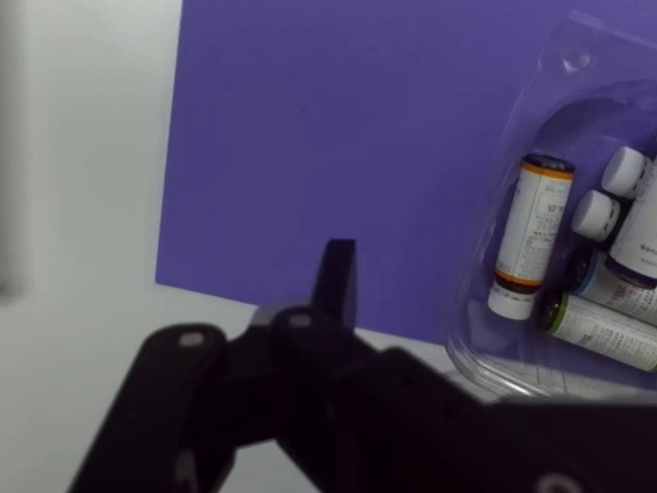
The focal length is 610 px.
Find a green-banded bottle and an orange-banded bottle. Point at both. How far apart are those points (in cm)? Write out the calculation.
Green-banded bottle: at (615, 330), depth ≈ 28.8 cm
Orange-banded bottle: at (535, 222), depth ≈ 27.8 cm
Offset across the image ≈ 6.5 cm
Depth offset = 28.8 − 27.8 = 1.0 cm
Distance = √(offset across the image² + depth offset²) = √(6.5² + 1.0²) = 6.6 cm
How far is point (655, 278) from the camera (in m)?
0.256
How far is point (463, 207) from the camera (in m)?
0.307
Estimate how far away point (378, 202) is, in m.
0.309
